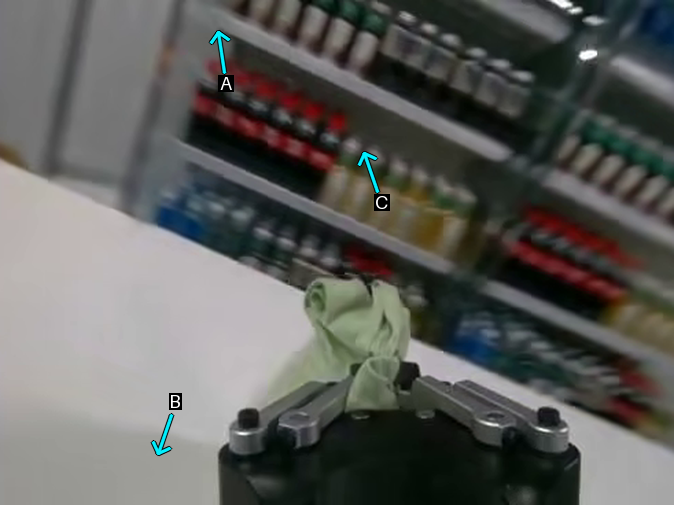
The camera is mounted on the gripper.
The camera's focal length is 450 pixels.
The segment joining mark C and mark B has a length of 1.100 meters.
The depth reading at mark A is 1.526 meters.
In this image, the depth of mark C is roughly 1.316 meters.
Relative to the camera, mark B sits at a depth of 0.325 meters.
